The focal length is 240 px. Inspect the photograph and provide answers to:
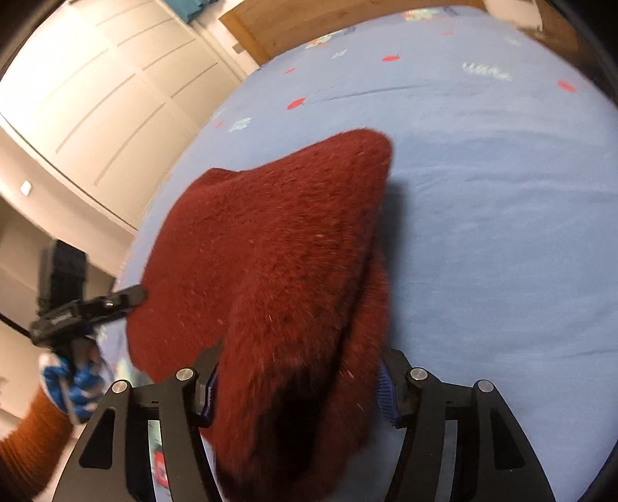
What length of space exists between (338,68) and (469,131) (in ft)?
1.547

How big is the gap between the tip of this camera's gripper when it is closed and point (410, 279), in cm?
8.8

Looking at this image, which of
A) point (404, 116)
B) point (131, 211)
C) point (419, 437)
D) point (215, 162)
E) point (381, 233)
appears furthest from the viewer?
point (131, 211)

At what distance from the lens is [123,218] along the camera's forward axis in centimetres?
91.0

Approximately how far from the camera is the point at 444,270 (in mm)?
154

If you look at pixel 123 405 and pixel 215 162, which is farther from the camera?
pixel 215 162

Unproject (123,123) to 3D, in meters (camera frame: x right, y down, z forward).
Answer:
(-0.936, -0.723, 0.794)

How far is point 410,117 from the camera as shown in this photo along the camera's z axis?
250 millimetres

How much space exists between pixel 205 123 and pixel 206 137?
0.784 m

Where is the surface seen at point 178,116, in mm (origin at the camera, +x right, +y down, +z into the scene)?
(-753, -878, 1068)

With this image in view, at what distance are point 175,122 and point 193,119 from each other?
131 mm

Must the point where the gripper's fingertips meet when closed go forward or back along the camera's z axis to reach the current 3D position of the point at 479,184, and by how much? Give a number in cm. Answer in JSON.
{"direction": "forward", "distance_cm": 3.6}

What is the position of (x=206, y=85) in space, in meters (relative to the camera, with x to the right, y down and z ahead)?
(-0.670, -1.213, 1.178)

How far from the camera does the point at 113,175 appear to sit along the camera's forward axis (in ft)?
2.693

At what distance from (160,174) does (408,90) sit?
48.93 inches

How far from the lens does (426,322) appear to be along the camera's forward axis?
5.71 inches

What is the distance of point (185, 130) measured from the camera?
113.6 cm

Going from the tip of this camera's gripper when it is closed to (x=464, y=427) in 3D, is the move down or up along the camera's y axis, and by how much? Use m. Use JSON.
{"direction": "down", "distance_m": 0.022}

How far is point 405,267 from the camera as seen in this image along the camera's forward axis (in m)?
0.171

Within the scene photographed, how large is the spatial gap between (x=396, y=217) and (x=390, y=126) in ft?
0.506

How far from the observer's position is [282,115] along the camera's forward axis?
0.435 metres

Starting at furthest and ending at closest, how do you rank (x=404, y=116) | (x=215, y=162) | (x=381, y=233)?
(x=215, y=162), (x=404, y=116), (x=381, y=233)

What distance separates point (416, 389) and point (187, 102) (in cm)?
165.0

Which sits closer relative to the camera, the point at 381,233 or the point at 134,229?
the point at 381,233

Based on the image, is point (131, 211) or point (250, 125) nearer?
point (250, 125)

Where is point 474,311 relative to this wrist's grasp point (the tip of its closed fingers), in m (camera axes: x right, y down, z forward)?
(0.113, -0.004, 0.001)

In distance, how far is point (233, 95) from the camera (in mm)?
935
